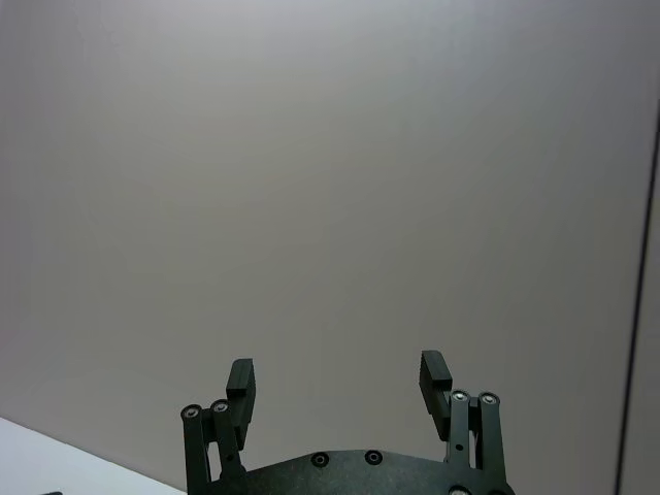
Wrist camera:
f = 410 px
**Tell me the distance from the viewpoint to pixel (414, 156). Answer in a sentence.**
I'd estimate 43.7 cm.

**Pixel (451, 439) or pixel (314, 79), which one's closer? Answer in a sentence.**
Pretty sure it's pixel (451, 439).

**So how far away from us is pixel (316, 14) in this picture? Tell me briefly.**
Depth: 48.6 cm.

**Checking: how far is pixel (451, 439) from pixel (550, 166)? Answer in a sentence.**
I'd say 34.4 cm.

**Checking: how far is pixel (414, 156) from pixel (129, 469)? Tell me briefly.**
52.2 cm

**Looking at this photo, would you say pixel (595, 365) is nearer to the camera than pixel (129, 469)? Yes or no?**
Yes.

